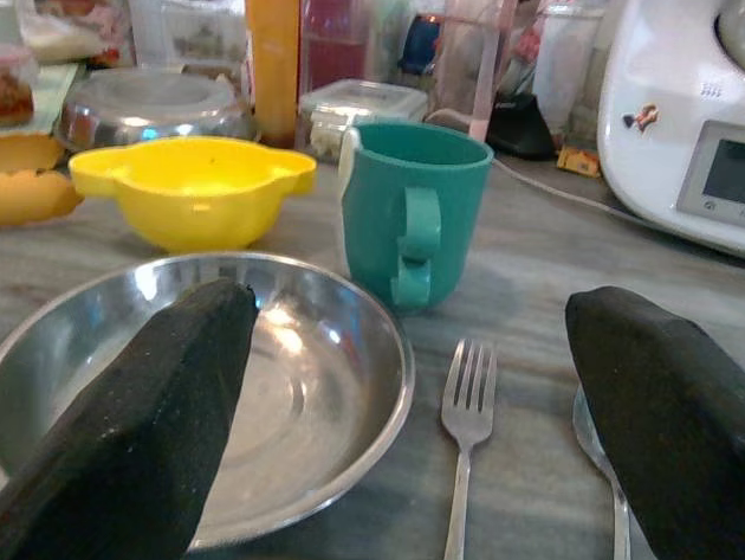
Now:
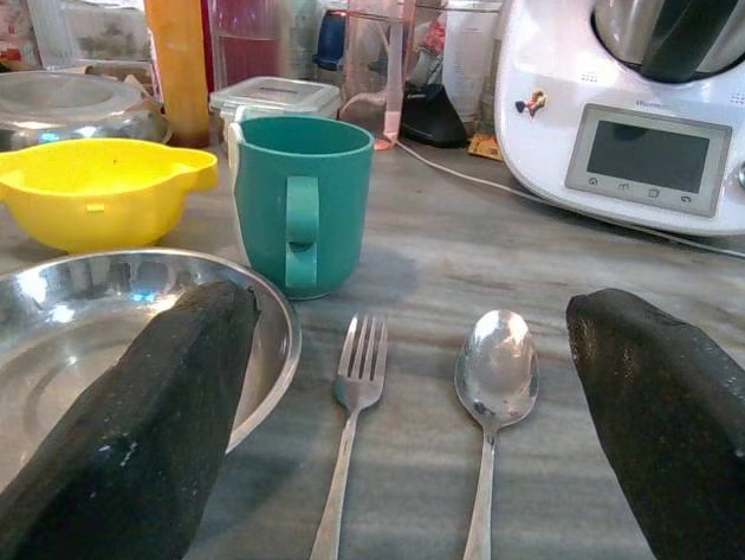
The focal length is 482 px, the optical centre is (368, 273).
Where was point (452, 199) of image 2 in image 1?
[545, 216]
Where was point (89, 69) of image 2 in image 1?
[185, 68]
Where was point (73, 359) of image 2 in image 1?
hidden
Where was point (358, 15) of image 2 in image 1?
[455, 22]
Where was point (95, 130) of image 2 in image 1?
[191, 129]
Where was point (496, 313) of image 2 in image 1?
hidden
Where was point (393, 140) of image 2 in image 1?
hidden
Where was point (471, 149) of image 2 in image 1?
[560, 163]
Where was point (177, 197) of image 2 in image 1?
[276, 200]
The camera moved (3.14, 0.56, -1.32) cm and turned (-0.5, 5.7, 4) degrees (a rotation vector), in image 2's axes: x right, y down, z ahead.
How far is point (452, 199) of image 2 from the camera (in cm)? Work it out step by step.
Same point in image 1: (545, 216)
Lens distortion: small
With the camera's turn undone = (545, 216) rotated by (0.5, -5.7, -4) degrees = (488, 203)
Shift in x = 488 - 452 = 36 px
Pixels from centre = 488 - 368 = 120 px
Depth = (focal length · move right - pixels from centre · move ahead) / shift = (482 · 3.14 - 120 · (-1.32)) / 36 = (1513.48 - (-158.4)) / 36 = 1671.88 / 36 = 46.4 cm
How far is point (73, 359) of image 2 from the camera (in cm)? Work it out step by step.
Same point in image 1: hidden, so can't triangulate
Estimated depth ≈ 23.0 cm
